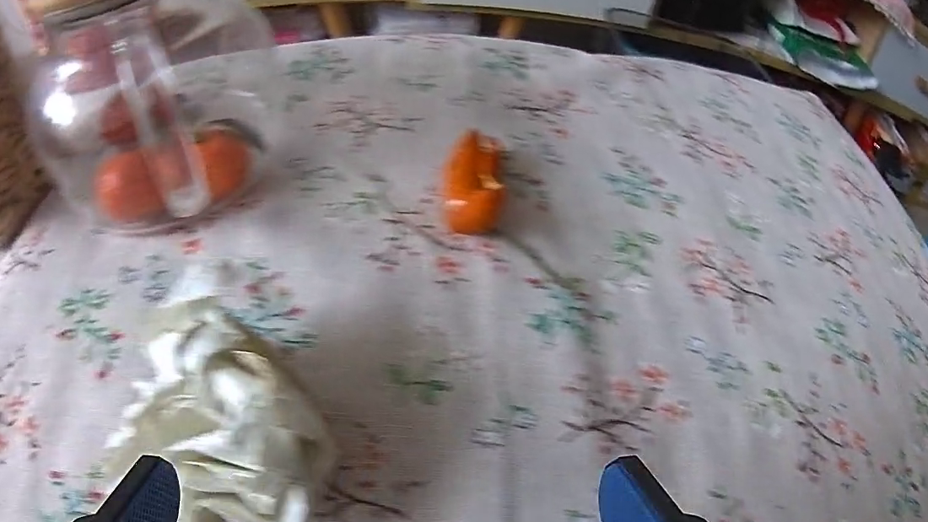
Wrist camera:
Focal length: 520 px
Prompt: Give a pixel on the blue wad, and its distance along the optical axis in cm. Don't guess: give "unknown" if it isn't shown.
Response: unknown

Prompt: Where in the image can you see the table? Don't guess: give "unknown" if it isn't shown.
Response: (662, 269)

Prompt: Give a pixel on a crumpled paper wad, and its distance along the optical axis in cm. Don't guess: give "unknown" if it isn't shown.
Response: (228, 421), 13.5 centimeters

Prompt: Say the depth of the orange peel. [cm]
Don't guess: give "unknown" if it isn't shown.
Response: about 22.5 centimeters

